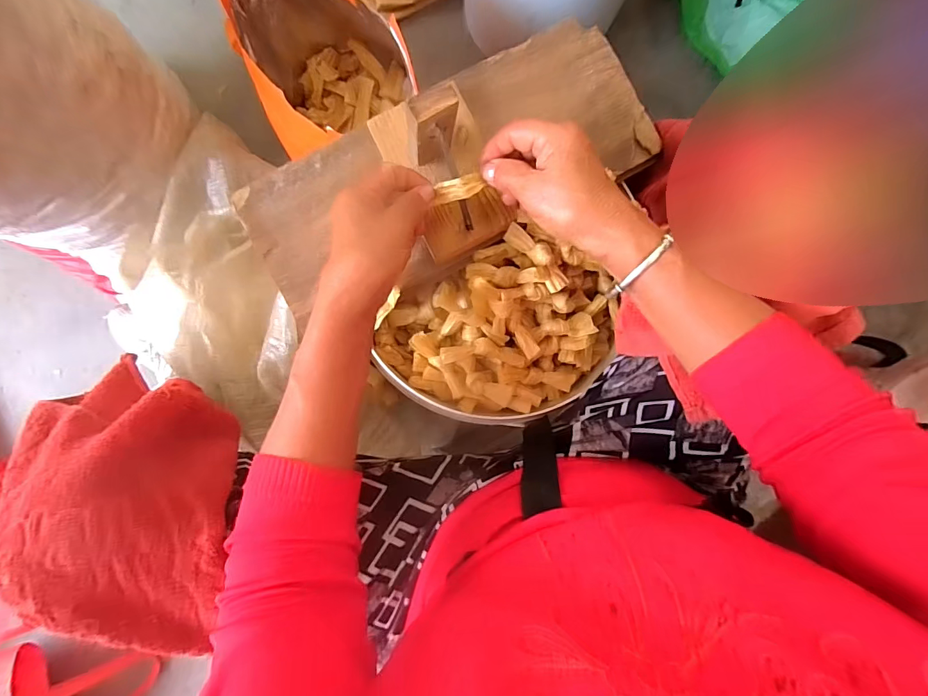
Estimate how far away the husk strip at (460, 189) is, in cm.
35.2
